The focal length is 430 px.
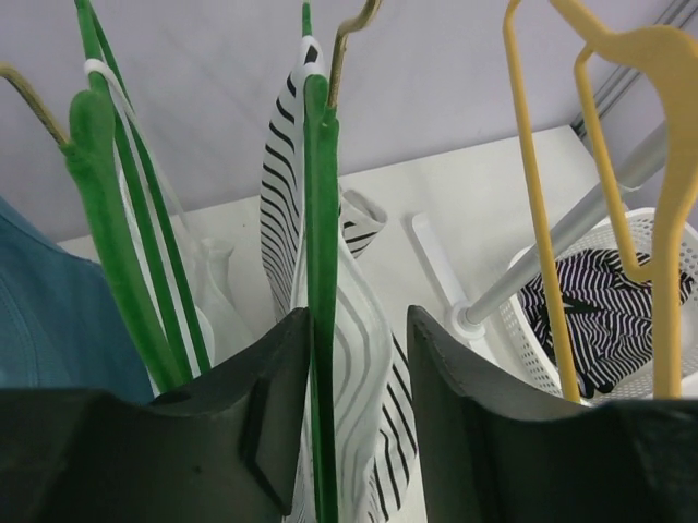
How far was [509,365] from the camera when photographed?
0.607 metres

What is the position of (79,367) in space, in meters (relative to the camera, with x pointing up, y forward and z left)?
(-0.067, 0.266, 0.174)

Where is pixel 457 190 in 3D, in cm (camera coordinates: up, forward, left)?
(12.5, 73.6, -17.8)

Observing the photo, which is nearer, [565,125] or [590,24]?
[590,24]

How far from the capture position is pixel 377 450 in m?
0.533

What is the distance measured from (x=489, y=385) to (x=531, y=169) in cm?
25.2

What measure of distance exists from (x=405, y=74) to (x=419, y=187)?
20.2cm

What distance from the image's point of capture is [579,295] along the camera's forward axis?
2.082 feet

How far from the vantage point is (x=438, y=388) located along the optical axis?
0.280 feet

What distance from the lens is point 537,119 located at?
79.9 centimetres

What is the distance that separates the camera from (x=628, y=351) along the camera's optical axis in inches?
24.28

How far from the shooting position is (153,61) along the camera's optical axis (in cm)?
43.6

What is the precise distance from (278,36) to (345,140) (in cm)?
20.6

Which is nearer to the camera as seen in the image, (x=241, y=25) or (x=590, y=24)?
(x=590, y=24)

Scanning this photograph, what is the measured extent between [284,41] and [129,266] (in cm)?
42.8

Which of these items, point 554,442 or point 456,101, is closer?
point 554,442

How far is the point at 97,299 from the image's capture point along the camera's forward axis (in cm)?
31.1
